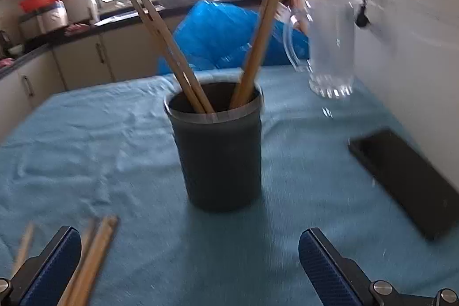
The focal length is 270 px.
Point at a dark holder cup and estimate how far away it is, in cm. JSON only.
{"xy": [220, 145], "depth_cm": 19.8}
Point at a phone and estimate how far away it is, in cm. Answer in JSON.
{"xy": [404, 181], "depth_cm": 21.3}
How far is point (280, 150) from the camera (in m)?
0.304
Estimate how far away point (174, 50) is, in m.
0.234
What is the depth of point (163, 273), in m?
0.202
